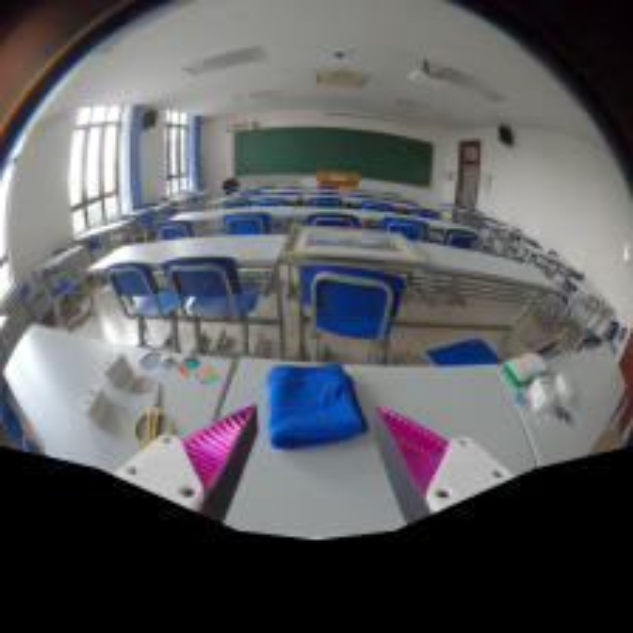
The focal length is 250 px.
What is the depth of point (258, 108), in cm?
463.7
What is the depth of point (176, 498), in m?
0.05
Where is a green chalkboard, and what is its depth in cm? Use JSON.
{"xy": [281, 151], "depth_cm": 552.3}
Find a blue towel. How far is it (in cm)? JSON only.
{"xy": [306, 405], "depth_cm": 37.6}
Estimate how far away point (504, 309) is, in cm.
237.2
